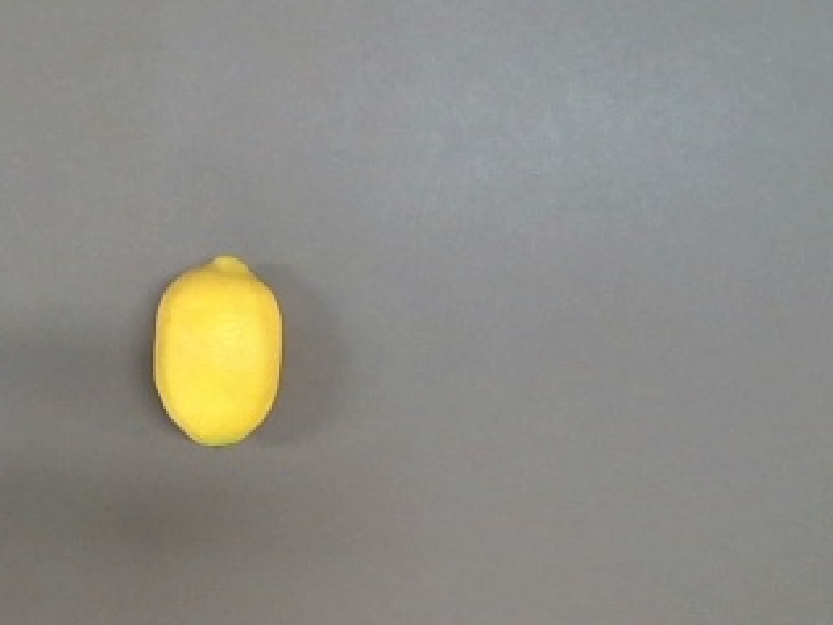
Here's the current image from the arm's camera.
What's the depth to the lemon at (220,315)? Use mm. Around 478 mm.
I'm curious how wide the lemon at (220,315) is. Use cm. Best guess: 5.9 cm.
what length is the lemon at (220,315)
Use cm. It measures roughly 9.0 cm.
